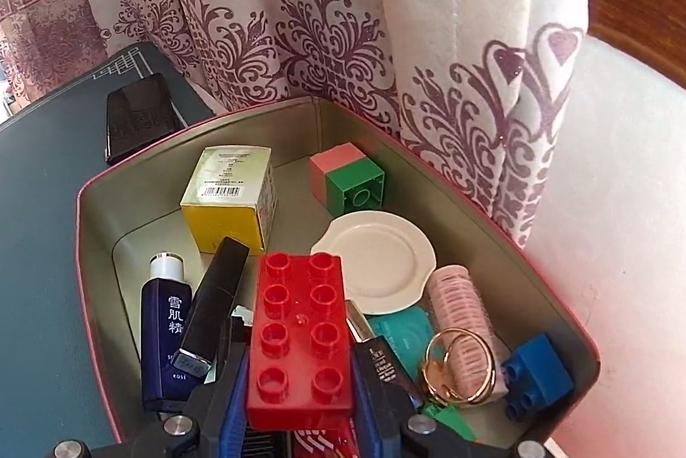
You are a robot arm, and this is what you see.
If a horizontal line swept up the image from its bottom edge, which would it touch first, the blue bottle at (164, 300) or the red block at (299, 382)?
The red block.

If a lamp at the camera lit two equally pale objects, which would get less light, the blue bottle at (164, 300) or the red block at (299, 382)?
The blue bottle.

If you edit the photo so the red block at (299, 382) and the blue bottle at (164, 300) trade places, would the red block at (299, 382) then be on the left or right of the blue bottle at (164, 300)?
Left.

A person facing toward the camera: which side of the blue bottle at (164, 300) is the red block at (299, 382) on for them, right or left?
Left.

